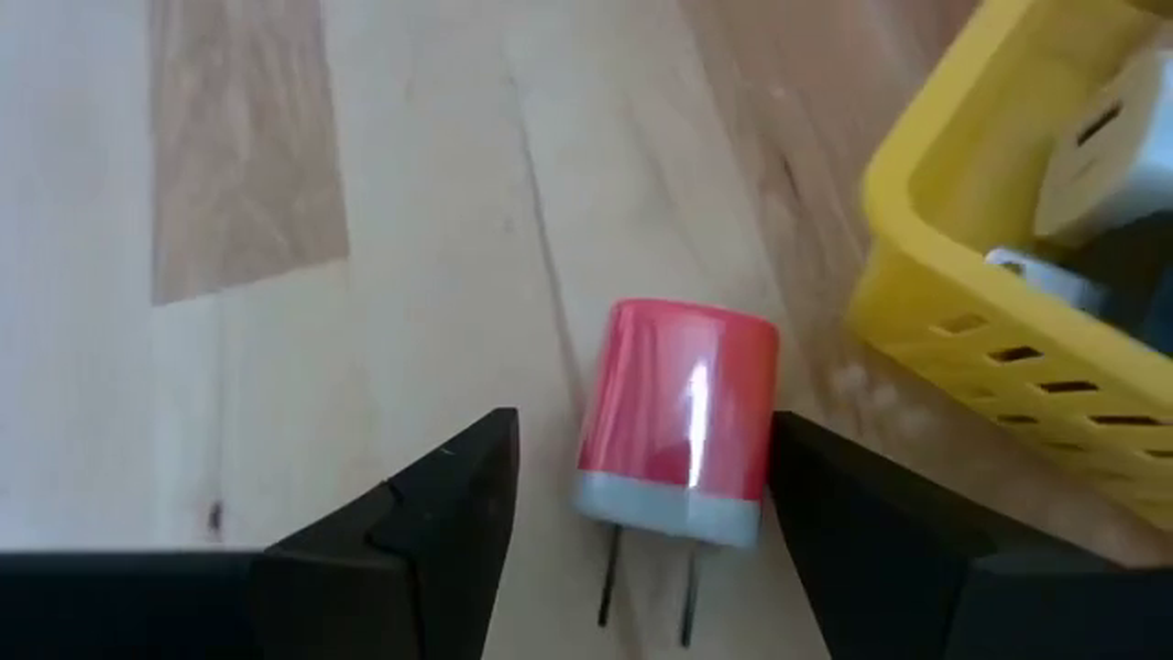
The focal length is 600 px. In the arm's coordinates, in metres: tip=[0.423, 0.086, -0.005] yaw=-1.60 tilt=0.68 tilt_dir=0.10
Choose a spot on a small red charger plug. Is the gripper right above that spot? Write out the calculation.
Small red charger plug: at (679, 422)
Where the gripper would land: (645, 435)
Gap right in the picture ≈ 0.005 m
Gap up in the picture ≈ -0.001 m
Picture right, in the arm's axes = (cos(yaw), sin(yaw)) = (cos(-1.60), sin(-1.60)) = (-0.029, -1.000)
Picture up, in the arm's axes = (-sin(yaw), cos(yaw)) = (1.000, -0.029)
Move = gap right × picture right + gap up × picture up = 0.005 × (-0.029, -1.000) + (-0.001) × (1.000, -0.029) = (-0.001, -0.005) m
Goal = tip + move = (0.423, 0.086) + (-0.001, -0.005) = (0.422, 0.081) m
Distance to move = √((-0.001)² + (-0.005)²) = 0.005 m
Lined up (within 0.02 m)? 0.005 < 0.02, so yes
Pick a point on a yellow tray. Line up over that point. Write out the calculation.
Yellow tray: at (992, 275)
Where the gripper would land: (645, 435)
Gap right in the picture ≈ 0.037 m
Gap up in the picture ≈ 0.009 m
Picture right, in the arm's axes = (cos(yaw), sin(yaw)) = (cos(-1.60), sin(-1.60)) = (-0.029, -1.000)
Picture up, in the arm's axes = (-sin(yaw), cos(yaw)) = (1.000, -0.029)
Move = gap right × picture right + gap up × picture up = 0.037 × (-0.029, -1.000) + 0.009 × (1.000, -0.029) = (0.008, -0.037) m
Goal = tip + move = (0.423, 0.086) + (0.008, -0.037) = (0.431, 0.049) m
Distance to move = √(0.008² + (-0.037)²) = 0.038 m
Lined up to begin with (within 0.02 m)? 0.038 ≥ 0.02, so no
